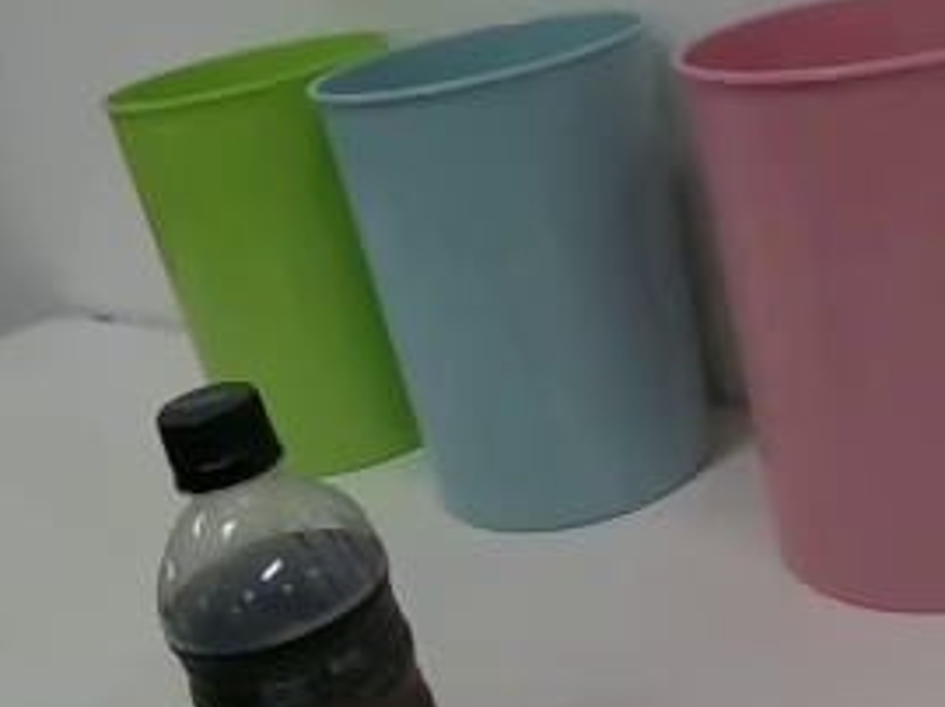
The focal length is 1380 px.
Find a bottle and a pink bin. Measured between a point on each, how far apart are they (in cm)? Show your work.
Bottle: pixel (316, 701), depth: about 40.0 cm
Pink bin: pixel (904, 299), depth: about 50.0 cm
Offset in the image plane: about 22.7 cm
Depth offset = 50.0 - 40.0 = 10.0 cm
Total distance = sqrt(offset in the image plane^2 + depth offset^2) = sqrt(22.7^2 + 10.0^2) = 24.8 cm
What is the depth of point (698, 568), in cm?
62.3
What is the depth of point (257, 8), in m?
0.874
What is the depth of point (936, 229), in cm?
48.7
